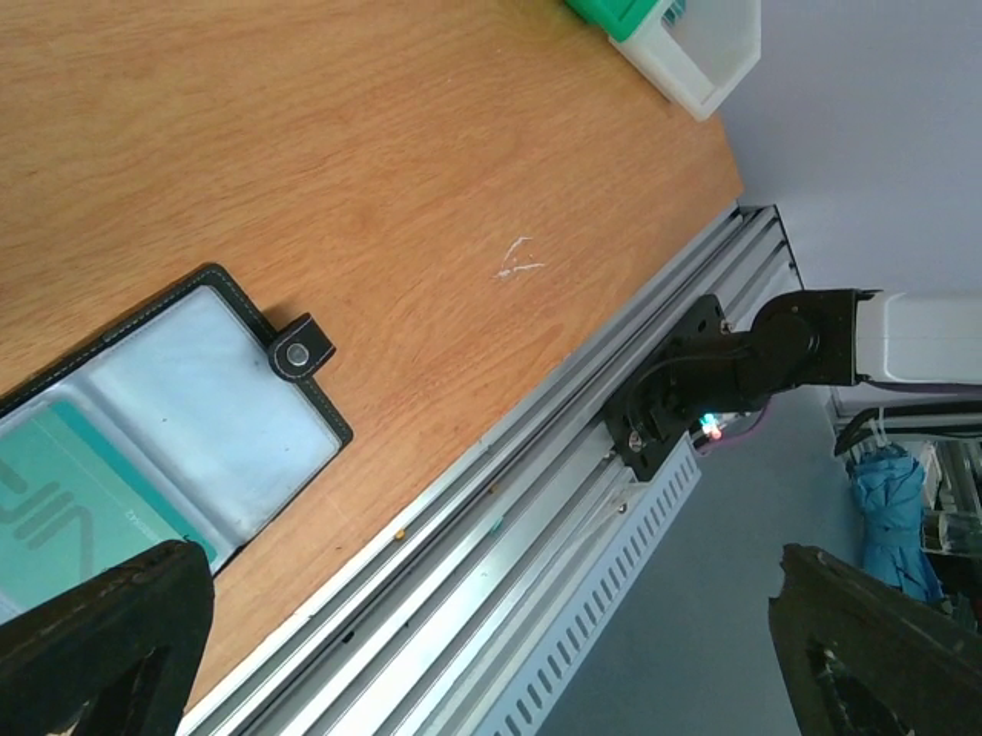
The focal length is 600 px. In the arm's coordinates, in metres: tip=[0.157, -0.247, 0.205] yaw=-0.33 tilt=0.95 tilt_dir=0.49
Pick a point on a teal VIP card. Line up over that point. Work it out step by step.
Teal VIP card: at (80, 509)
Going straight down, the gripper lands at: (161, 512)
Gap right in the picture: about -0.026 m
Gap up in the picture: about 0.002 m
Picture right, in the arm's axes = (cos(yaw), sin(yaw)) = (cos(-0.33), sin(-0.33)) = (0.946, -0.324)
Picture up, in the arm's axes = (-sin(yaw), cos(yaw)) = (0.324, 0.946)
Move = gap right * picture right + gap up * picture up = -0.026 * (0.946, -0.324) + 0.002 * (0.324, 0.946) = (-0.024, 0.010) m
New position = tip + move = (0.157, -0.247) + (-0.024, 0.010) = (0.133, -0.237) m
Length of the move = sqrt((-0.024)^2 + 0.010^2) = 0.026 m
Lined up before moving (within 0.02 m)? 0.026 >= 0.02, so no
